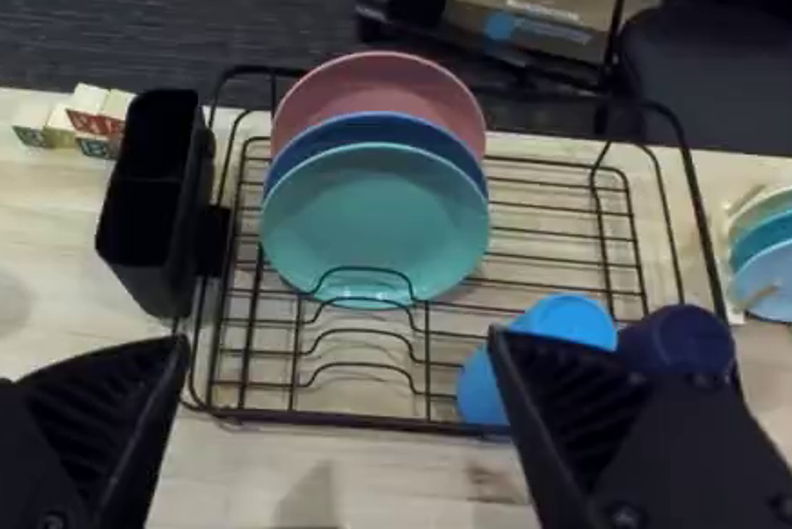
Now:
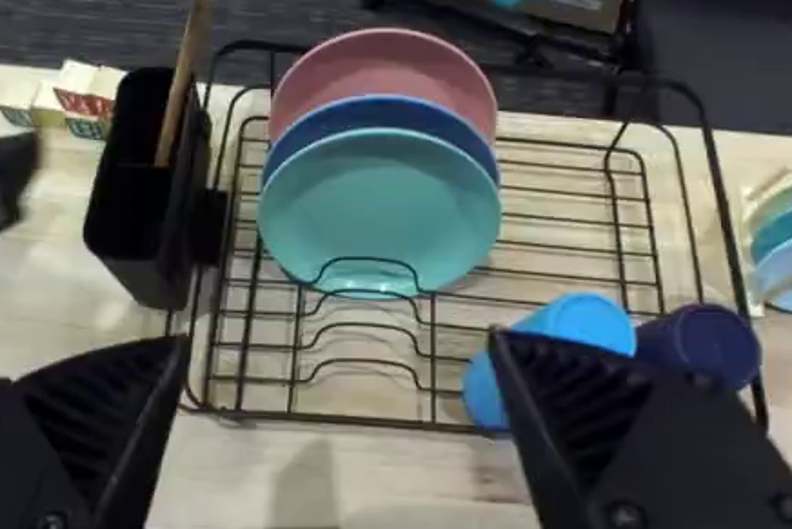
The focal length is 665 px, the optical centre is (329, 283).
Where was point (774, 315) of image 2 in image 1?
[754, 323]
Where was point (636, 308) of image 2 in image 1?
[622, 316]
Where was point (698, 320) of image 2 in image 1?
[676, 321]
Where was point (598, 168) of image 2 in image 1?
[584, 185]
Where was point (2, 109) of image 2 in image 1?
[16, 130]
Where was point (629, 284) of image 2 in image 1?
[615, 294]
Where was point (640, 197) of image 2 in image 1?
[624, 212]
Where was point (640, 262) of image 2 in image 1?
[625, 273]
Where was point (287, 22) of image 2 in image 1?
[287, 54]
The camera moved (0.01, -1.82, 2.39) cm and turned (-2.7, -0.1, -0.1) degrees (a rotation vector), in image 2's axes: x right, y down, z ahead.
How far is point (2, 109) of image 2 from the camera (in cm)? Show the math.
In image 1: (16, 130)
Lens distortion: small
With the camera's turn undone = (16, 130) rotated by (2.7, 0.1, 0.1) degrees = (14, 96)
Shift in y = 96 - 109 = -13 px
Pixels from centre = 96 - 283 = -187 px
Depth = (focal length × move down - pixels from centre × move ahead) / shift = (665 × (-1.82) - (-187) × 2.39) / (-13) = (-1210.3 - (-446.93)) / (-13) = -763.37 / (-13) = 58.7 cm
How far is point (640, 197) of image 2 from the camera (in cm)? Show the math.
In image 1: (624, 212)
Lens distortion: small
With the camera's turn undone = (624, 212) rotated by (2.7, 0.1, 0.1) degrees = (627, 181)
Shift in y = 181 - 197 = -16 px
Pixels from centre = 181 - 283 = -102 px
Depth = (focal length × move down - pixels from centre × move ahead) / shift = (665 × (-1.82) - (-102) × 2.39) / (-16) = (-1210.3 - (-243.78)) / (-16) = -966.52 / (-16) = 60.4 cm
